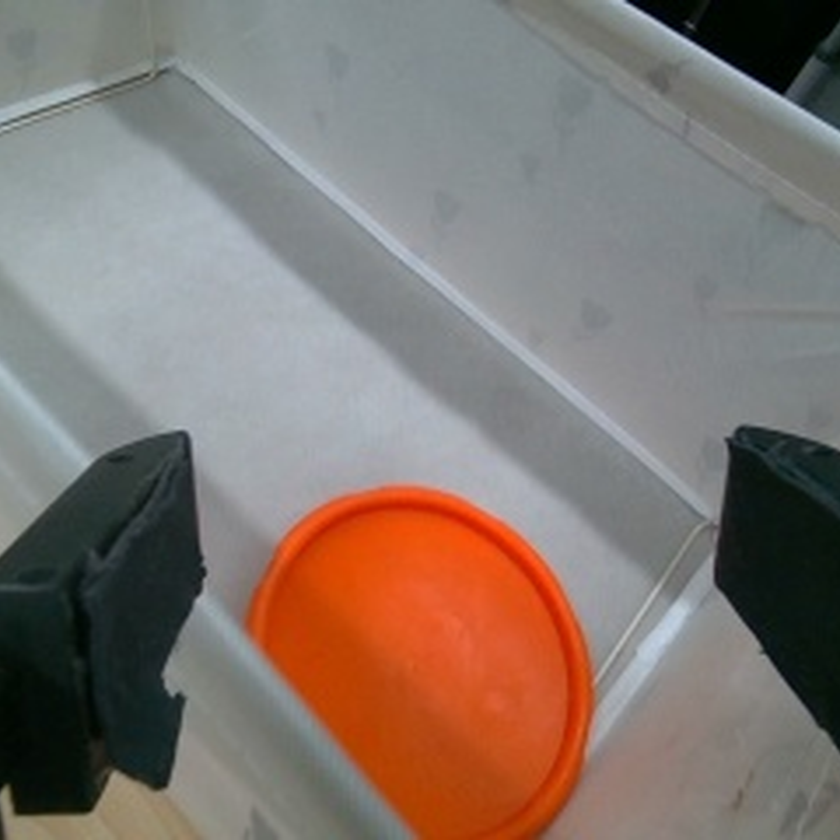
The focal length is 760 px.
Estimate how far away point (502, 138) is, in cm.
36.8
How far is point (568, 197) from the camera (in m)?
0.361
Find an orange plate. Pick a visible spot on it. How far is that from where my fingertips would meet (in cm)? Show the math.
Where the fingertips would meet: at (458, 464), depth ≈ 11.2 cm
Orange plate: at (411, 617), depth ≈ 32.5 cm
Ahead = object depth − fingertip depth = 32.5 − 11.2 = 21.3 cm
Right of the fingertips ≈ -0.3 cm
Down from the fingertips ≈ 7.8 cm
Distance = √(ahead² + right² + down²) = √(21.3² + (-0.3)² + 7.8²) = 22.7 cm
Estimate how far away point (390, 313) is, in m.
0.425
